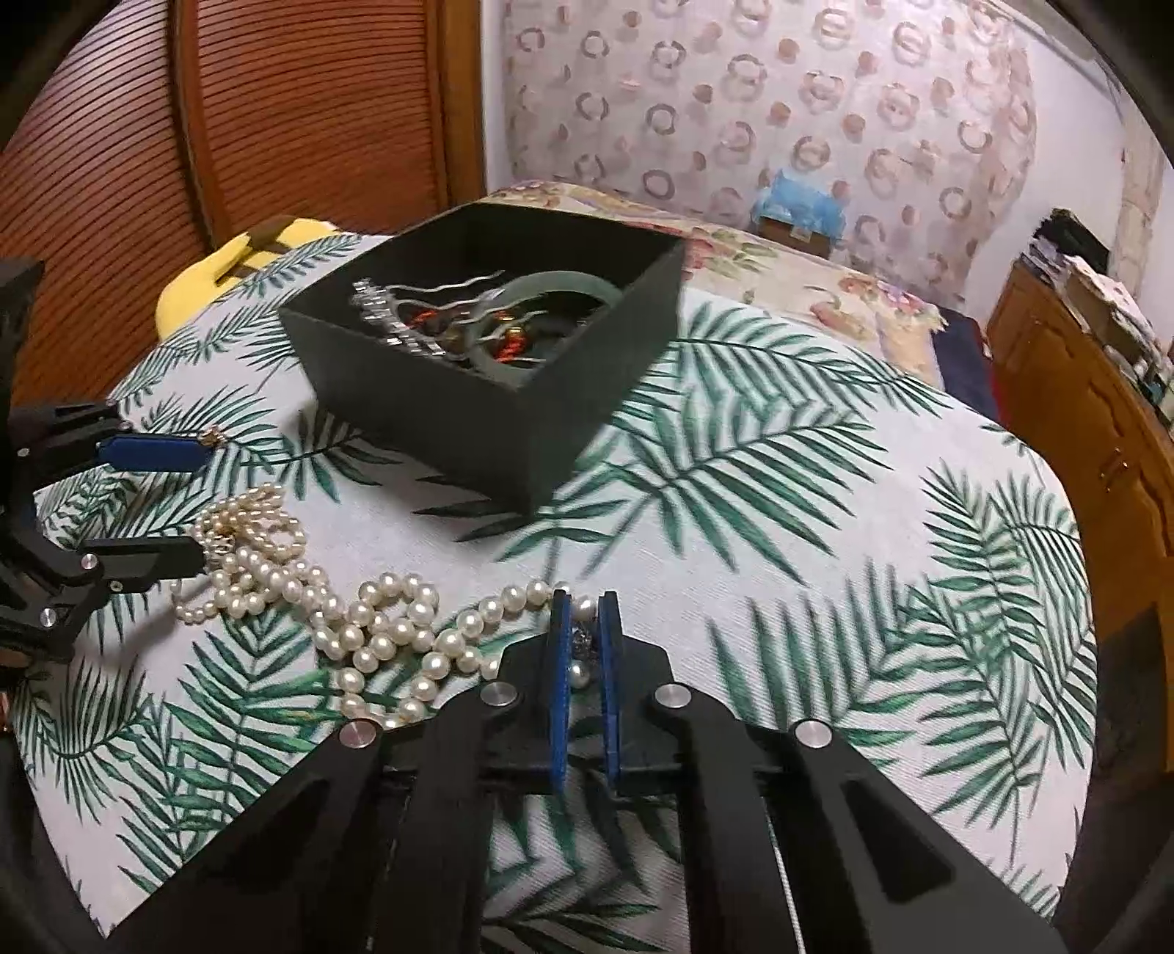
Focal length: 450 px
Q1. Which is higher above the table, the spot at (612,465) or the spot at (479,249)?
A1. spot at (479,249)

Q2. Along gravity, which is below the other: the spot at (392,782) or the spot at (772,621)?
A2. spot at (772,621)

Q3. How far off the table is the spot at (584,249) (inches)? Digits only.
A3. 1.6

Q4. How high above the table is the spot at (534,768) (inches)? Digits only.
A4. 2.0

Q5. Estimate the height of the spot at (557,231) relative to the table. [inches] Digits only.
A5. 1.9

